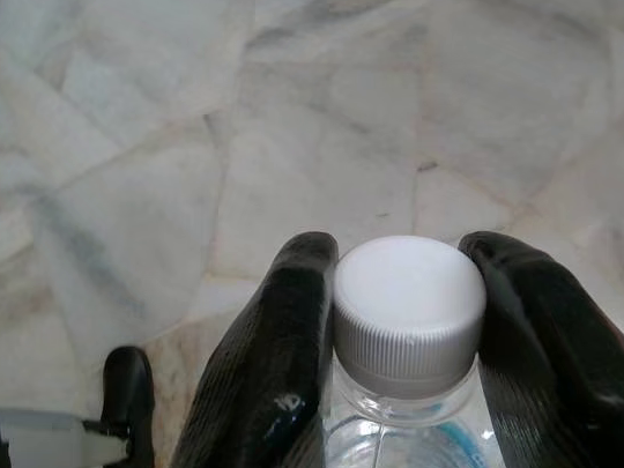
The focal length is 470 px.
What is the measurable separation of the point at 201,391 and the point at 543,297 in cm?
5.0

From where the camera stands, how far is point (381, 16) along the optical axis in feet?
2.85

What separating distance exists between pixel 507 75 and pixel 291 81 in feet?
1.27

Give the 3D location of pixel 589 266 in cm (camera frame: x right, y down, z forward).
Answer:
(42.1, 4.9, 69.6)

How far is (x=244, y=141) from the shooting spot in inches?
31.74

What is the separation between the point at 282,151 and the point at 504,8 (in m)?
0.50

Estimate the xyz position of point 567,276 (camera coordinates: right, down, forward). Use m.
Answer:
(0.039, 0.007, 0.070)

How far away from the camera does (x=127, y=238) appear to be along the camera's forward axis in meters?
0.77

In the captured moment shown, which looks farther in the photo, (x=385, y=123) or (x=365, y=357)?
(x=385, y=123)

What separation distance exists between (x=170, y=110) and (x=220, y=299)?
1.179ft

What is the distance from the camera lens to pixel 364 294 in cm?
8.1

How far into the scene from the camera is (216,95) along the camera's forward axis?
84.2 centimetres

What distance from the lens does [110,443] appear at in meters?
0.57

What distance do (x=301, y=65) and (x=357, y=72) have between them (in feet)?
0.34

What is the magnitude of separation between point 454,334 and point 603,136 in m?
0.89

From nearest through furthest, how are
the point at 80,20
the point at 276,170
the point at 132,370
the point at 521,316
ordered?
the point at 521,316, the point at 132,370, the point at 276,170, the point at 80,20

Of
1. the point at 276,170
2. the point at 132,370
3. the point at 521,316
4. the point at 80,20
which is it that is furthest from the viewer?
the point at 80,20

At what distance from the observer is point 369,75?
32.91 inches

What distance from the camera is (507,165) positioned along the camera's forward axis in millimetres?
767

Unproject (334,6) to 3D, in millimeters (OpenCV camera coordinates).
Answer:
(42, -425, 880)

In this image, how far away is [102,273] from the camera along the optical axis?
0.75 meters

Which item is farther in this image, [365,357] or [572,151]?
[572,151]

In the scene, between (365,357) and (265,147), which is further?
(265,147)
